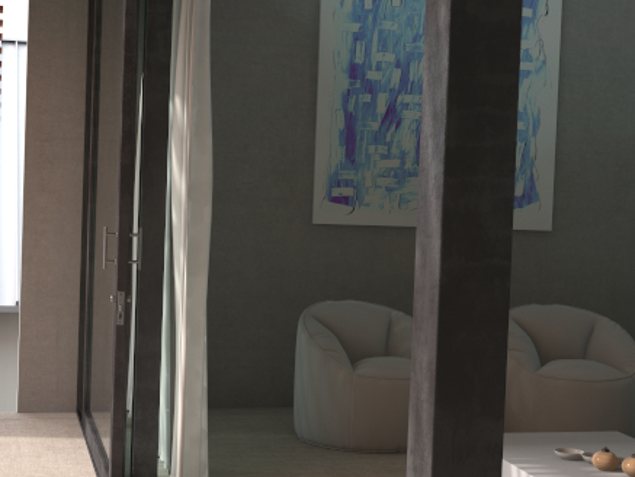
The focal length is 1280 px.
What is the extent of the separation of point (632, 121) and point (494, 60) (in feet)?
24.1

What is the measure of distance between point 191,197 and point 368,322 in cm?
211

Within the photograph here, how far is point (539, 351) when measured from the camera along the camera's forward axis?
7906 millimetres

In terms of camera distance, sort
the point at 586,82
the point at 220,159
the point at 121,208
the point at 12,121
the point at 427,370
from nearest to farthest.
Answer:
1. the point at 427,370
2. the point at 121,208
3. the point at 220,159
4. the point at 586,82
5. the point at 12,121

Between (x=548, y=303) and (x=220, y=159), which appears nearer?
(x=220, y=159)

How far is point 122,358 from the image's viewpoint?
5805mm

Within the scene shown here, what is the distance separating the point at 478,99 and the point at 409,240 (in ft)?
22.1

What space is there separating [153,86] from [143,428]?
1.67 metres

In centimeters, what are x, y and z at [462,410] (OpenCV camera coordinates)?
(23, 27, 204)

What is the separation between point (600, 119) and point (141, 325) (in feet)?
13.6

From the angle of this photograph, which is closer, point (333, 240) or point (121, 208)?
point (121, 208)

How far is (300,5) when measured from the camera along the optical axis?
8463 mm

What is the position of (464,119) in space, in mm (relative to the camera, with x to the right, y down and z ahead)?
(231, -186, 2015)

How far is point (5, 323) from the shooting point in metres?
11.2

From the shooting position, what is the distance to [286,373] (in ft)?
28.1

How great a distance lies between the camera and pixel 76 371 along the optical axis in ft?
27.1

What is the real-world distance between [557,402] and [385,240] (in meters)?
1.84

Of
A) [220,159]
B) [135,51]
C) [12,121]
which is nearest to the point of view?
[135,51]

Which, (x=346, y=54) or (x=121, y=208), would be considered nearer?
(x=121, y=208)

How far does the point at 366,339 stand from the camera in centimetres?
770

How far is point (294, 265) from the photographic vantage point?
8.55 metres

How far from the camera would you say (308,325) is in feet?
24.8

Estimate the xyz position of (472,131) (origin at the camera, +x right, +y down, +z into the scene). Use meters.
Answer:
(0.25, -0.17, 2.02)
